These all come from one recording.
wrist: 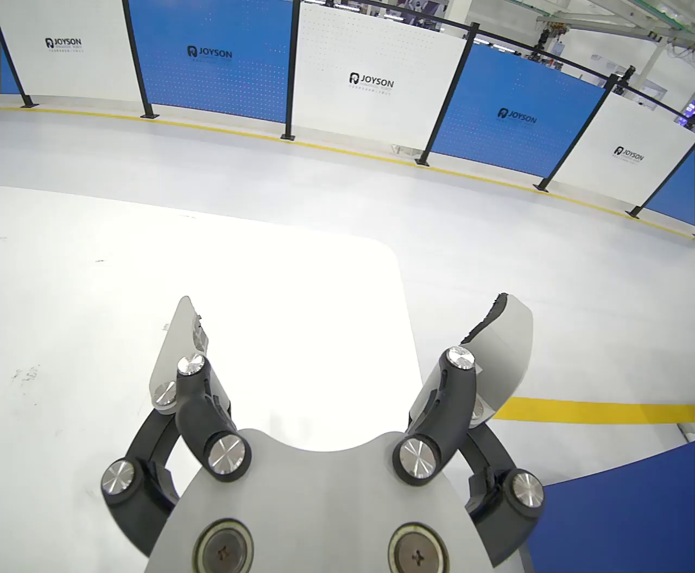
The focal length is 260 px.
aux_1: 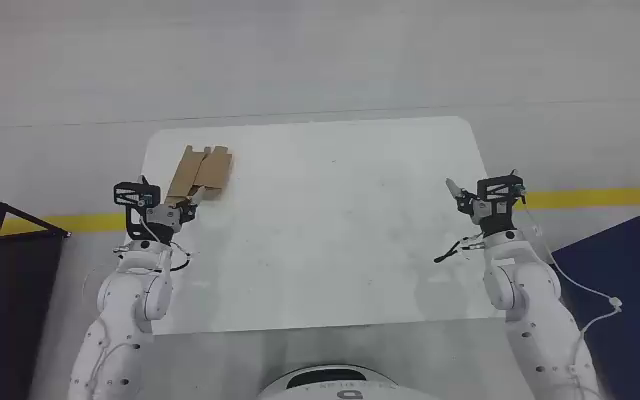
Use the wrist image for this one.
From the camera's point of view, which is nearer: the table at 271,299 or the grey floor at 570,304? the table
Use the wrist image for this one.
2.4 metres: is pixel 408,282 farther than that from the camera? no
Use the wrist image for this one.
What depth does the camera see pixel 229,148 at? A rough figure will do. roughly 2.2 metres
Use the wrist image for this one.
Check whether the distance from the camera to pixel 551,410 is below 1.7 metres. yes
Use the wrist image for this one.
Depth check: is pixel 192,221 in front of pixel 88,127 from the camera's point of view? yes
